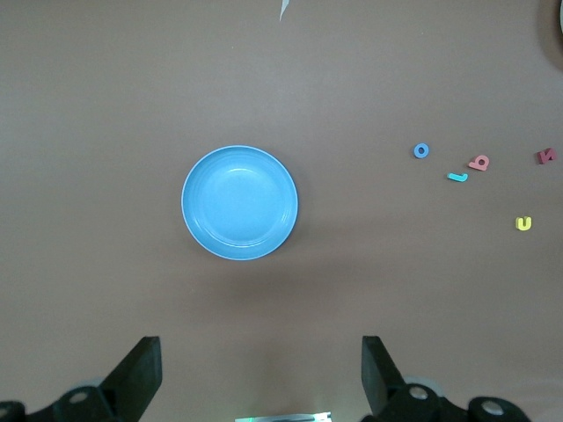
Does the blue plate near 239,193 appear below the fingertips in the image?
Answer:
No.
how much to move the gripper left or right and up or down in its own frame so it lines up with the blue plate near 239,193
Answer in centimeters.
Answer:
Left: 6.8 cm, up: 6.1 cm.
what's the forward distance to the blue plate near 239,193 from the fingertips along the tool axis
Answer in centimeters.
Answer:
About 43.5 cm.
